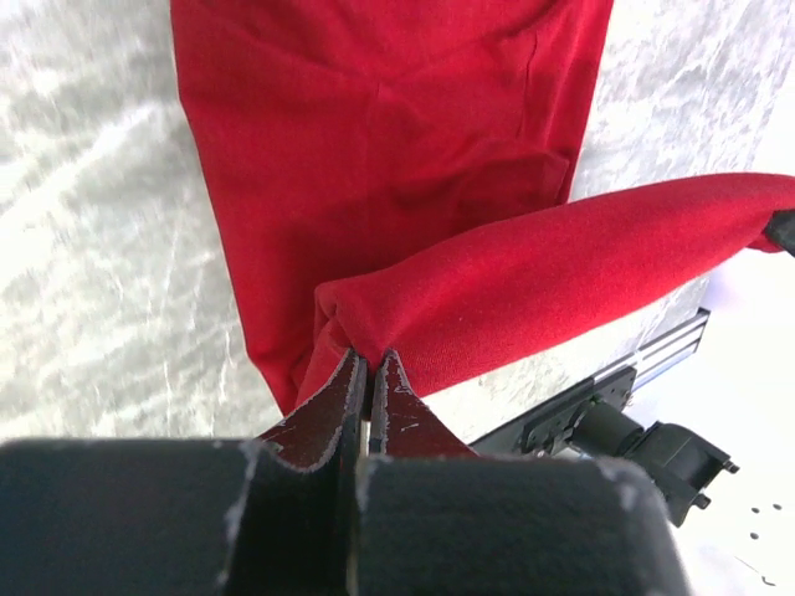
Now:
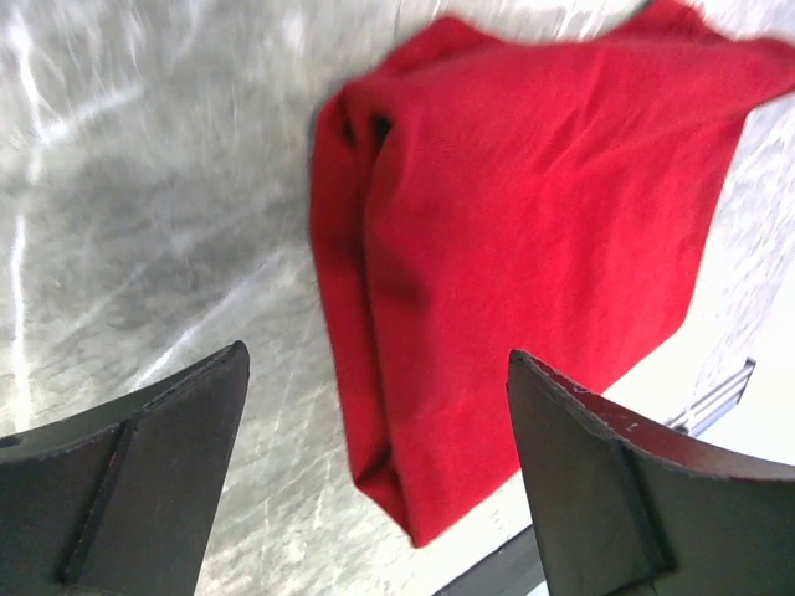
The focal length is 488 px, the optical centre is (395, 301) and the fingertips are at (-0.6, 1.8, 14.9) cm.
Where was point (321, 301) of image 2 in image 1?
[199, 163]
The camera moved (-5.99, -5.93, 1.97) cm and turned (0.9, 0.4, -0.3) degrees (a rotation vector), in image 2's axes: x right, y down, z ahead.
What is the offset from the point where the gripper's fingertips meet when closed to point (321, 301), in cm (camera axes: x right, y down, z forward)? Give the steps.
In image 1: (199, 163)
Lens distortion: small
Without the rotation = (199, 163) rotated by (-0.9, -0.4, 0.3) degrees = (197, 170)
Disparity in y = 170 − 301 = -131 px
Pixels from centre = 170 − 301 = -131 px
Depth = (focal length × move down − pixels from centre × move ahead) ÷ disparity = (488 × (-5.93) − (-131) × 1.97) ÷ (-131) = (-2893.84 − (-258.07)) ÷ (-131) = -2635.77 ÷ (-131) = 20.1 cm
Right of the camera = (x − centre x) × depth ÷ focal length = (321 − 395) × 20.1 ÷ 488 = -3.0 cm
Down from the camera = (y − centre y) × depth ÷ focal length = (301 − 301) × 20.1 ÷ 488 = 0.0 cm
Offset = (right, down, depth) − fingertips = (-3.0, 0.0, 20.1) − (-0.6, 1.8, 14.9) = (-2.4, -1.8, 5.2) cm
If I closed now, would that point be between the fingertips? no
